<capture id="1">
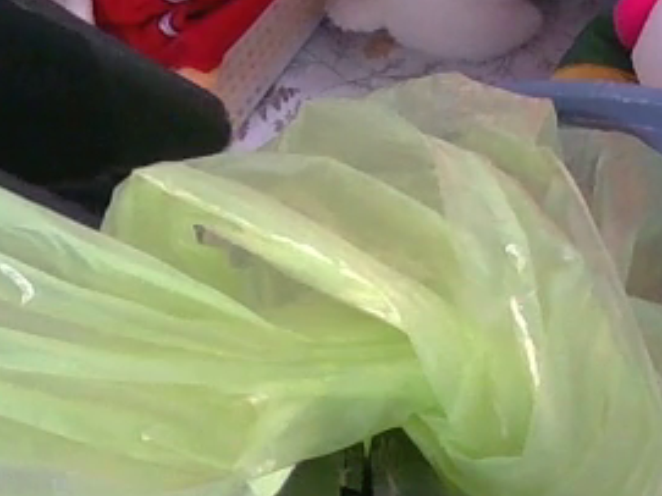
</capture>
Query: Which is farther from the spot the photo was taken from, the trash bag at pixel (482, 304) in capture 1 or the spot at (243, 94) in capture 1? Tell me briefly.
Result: The spot at (243, 94) in capture 1 is further.
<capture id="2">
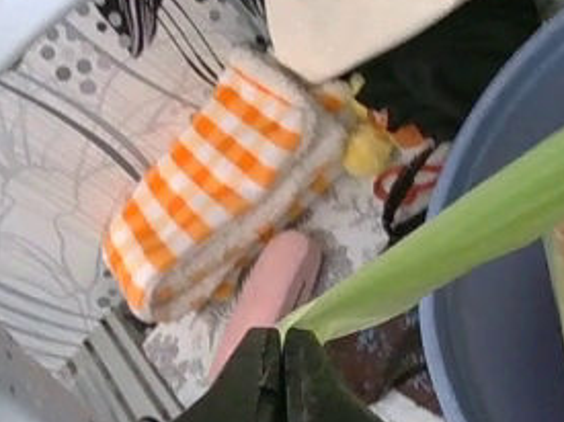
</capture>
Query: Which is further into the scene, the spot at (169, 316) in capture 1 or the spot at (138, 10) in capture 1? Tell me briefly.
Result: The spot at (138, 10) in capture 1.
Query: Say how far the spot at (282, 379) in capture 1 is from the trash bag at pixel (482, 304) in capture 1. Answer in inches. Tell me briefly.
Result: About 1.1 inches, straight-line.
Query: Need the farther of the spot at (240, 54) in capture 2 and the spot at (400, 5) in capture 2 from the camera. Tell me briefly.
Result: I'd go with the spot at (240, 54) in capture 2.
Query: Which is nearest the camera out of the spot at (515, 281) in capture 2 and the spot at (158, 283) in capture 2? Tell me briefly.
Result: I'd say the spot at (515, 281) in capture 2.
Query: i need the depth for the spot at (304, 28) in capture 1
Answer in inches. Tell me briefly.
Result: About 25.8 inches.
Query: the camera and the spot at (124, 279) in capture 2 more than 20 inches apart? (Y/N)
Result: Y
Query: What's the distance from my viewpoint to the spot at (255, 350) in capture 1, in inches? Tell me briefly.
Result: Looks like 4.9 inches.
